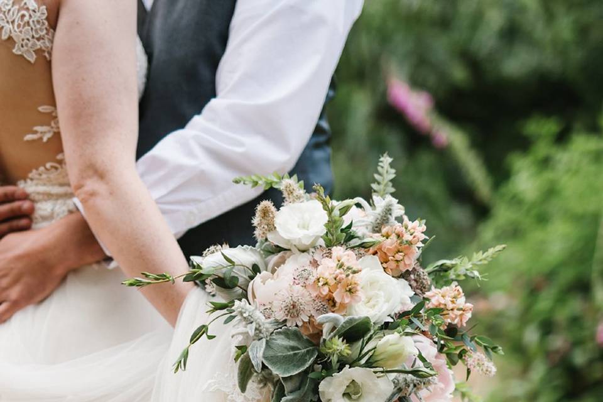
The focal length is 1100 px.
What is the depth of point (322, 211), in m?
1.017
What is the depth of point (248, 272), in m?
1.024
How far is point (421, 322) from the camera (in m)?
1.021
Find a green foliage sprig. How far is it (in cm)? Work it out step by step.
Pixel: (462, 266)
Endpoints: (430, 276), (505, 247)
Size in pixels = √((505 − 430)² + (276 − 247)²) = 80 px
Real size ≈ 8.1 cm
Depth = focal length × real size / size in pixels = 1100 × 8.1 / 80 = 111.4 cm
